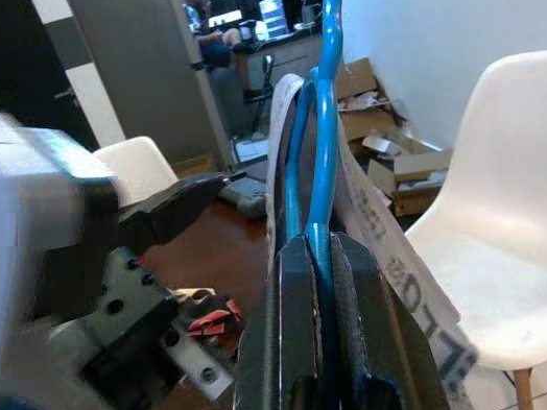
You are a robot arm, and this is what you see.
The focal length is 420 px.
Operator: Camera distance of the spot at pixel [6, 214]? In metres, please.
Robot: 0.098 metres.
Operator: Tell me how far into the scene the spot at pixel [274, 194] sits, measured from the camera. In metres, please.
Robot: 0.134 metres.
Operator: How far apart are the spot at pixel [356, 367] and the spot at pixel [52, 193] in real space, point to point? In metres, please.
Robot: 0.081 metres.
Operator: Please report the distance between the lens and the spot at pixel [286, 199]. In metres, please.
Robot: 0.127 metres.
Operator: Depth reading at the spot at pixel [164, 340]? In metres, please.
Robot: 0.173 metres.
